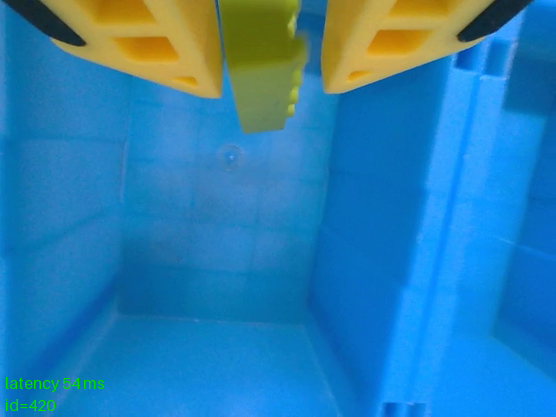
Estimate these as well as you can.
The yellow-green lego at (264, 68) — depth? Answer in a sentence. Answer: From the look of it, the yellow-green lego at (264, 68) is 0.09 metres from the camera.
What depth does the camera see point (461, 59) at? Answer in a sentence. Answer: Seen from the camera, point (461, 59) lies at a depth of 0.11 metres.
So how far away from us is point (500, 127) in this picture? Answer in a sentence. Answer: Point (500, 127) has a depth from the camera of 0.23 metres.
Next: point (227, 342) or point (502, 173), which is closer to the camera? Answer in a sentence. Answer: Comparing point (227, 342) with point (502, 173), the nearer to the camera is point (227, 342).
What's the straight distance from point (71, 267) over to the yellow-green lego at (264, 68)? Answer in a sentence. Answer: As the crow flies, point (71, 267) to the yellow-green lego at (264, 68) is 0.12 metres.
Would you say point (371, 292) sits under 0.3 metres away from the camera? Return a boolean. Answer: true
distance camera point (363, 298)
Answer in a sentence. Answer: In this image, the depth of point (363, 298) is roughly 0.15 metres.
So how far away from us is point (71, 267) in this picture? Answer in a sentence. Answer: The scene depth at point (71, 267) is 0.15 metres.
